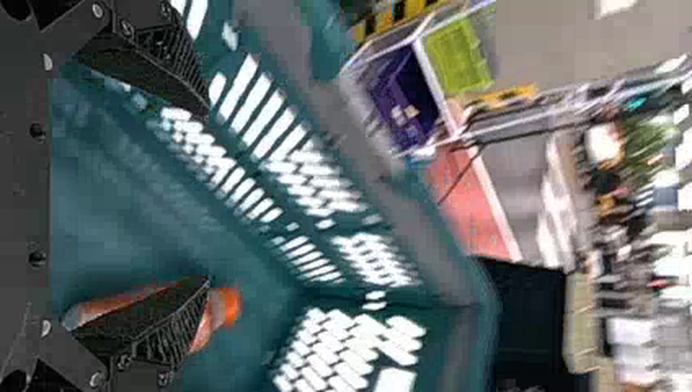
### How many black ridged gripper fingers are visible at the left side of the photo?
Two black ridged gripper fingers are visible.

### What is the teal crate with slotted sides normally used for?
Storing and carrying items.

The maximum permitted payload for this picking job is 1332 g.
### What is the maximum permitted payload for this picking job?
The maximum permitted payload is 1332 g.

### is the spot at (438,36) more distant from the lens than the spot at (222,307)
Yes

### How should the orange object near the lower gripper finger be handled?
Grip it gently but securely, and lift it clear of the walls.

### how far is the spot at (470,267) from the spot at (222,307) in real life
Roughly 0.238 metres

